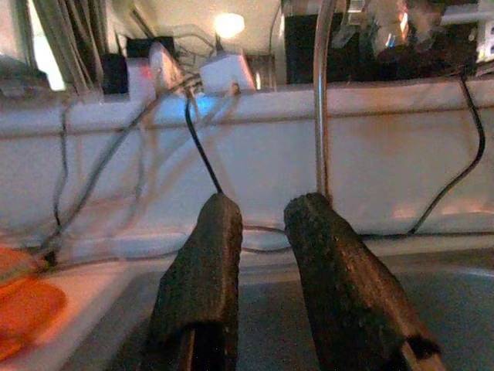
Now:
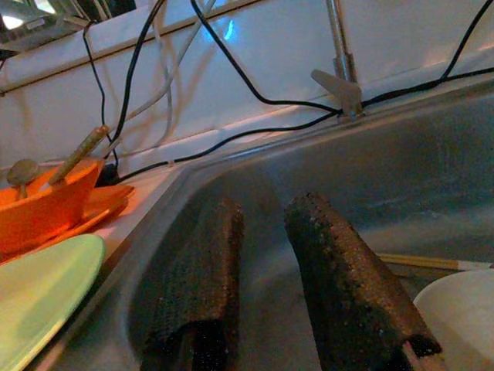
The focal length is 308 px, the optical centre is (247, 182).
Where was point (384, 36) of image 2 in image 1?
[362, 181]
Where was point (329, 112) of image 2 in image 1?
hidden
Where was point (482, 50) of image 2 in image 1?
[444, 214]
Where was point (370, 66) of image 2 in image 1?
[346, 204]
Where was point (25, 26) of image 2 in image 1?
[2, 89]
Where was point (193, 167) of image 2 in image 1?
[145, 276]
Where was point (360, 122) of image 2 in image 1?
hidden
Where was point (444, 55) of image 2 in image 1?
[413, 210]
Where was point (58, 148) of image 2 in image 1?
out of view
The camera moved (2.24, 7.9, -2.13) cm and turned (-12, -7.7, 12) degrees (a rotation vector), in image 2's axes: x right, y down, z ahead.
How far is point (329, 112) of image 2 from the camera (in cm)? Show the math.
In image 1: hidden, so can't triangulate
Depth by eye ~ 48.6 cm
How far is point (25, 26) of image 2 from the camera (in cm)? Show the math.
In image 1: (2, 89)
Lens distortion: small
With the camera's turn undone = (2, 89) rotated by (12, 7.7, -12) degrees = (30, 76)
Shift in y = 76 - 26 = 50 px
Pixels from centre = 76 - 182 = -106 px
Depth = (focal length * move down - pixels from centre * move ahead) / shift = (308 * 7.9 - (-106) * (-2.13)) / 50 = (2433.2 - 225.78) / 50 = 2207.42 / 50 = 44.1 cm
